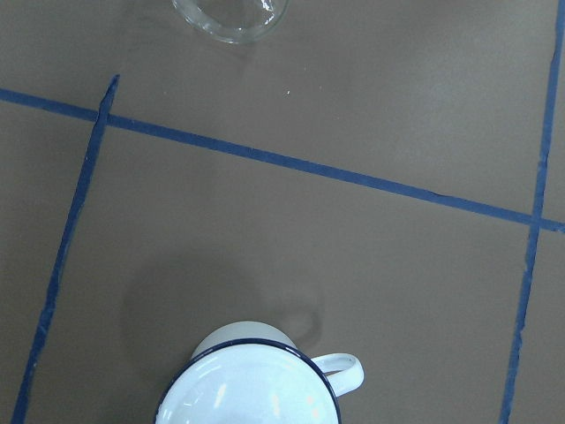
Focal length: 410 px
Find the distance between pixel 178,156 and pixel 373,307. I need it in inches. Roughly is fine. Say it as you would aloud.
Eight inches.
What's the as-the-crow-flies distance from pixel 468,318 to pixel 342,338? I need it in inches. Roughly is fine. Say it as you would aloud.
Five inches.
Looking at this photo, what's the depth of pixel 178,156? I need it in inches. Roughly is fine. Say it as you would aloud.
Fourteen inches.
